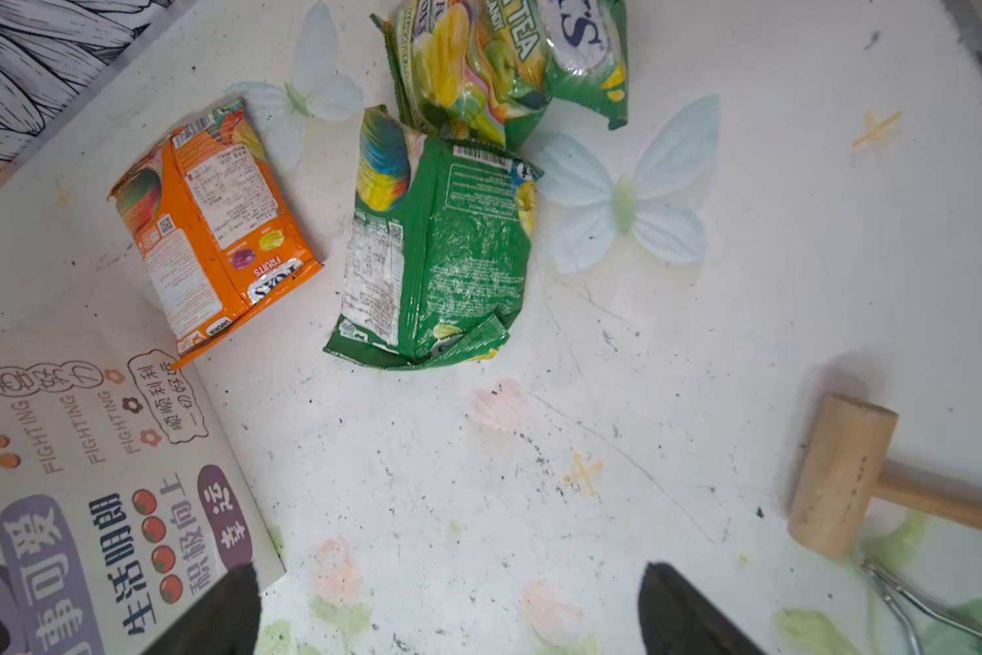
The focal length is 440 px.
Of the green packet @ (446, 199) and the wooden mallet, the object located farther from the end-effector's fingertips is the wooden mallet.
In the image, the sideways direction away from the orange snack packet @ (201, 207) for the gripper is right.
In image terms, the vertical direction the wooden mallet must move to reach the orange snack packet @ (201, 207) is up.
